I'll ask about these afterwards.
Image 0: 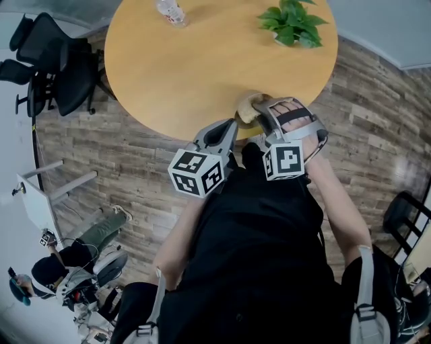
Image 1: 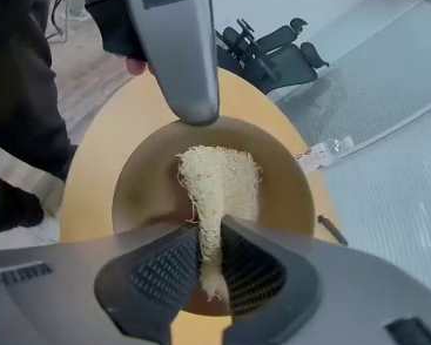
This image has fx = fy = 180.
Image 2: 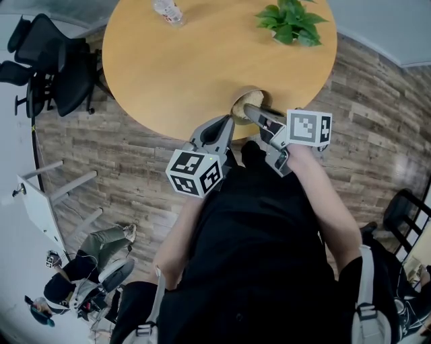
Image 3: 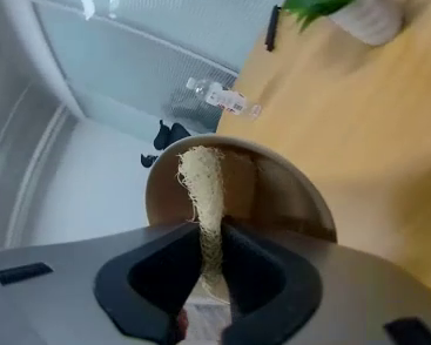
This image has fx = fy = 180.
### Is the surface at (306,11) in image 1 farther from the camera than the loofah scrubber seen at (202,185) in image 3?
yes

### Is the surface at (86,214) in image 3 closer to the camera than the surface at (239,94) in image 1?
no

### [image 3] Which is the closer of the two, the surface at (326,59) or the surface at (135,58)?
the surface at (326,59)

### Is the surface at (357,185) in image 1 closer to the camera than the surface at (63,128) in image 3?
yes

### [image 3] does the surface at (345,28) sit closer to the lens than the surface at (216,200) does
no

